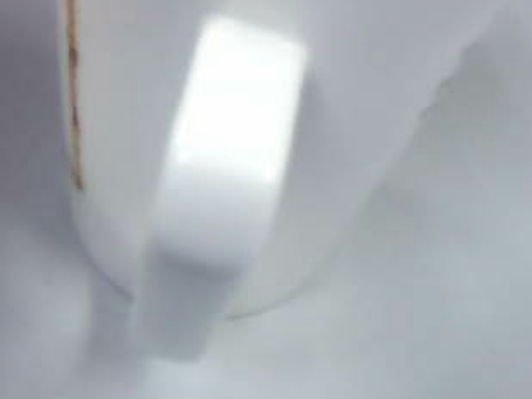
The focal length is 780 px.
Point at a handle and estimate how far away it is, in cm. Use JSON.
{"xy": [224, 169], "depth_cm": 9.7}
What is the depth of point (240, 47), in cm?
10.7
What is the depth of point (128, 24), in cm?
12.0
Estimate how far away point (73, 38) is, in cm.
13.7
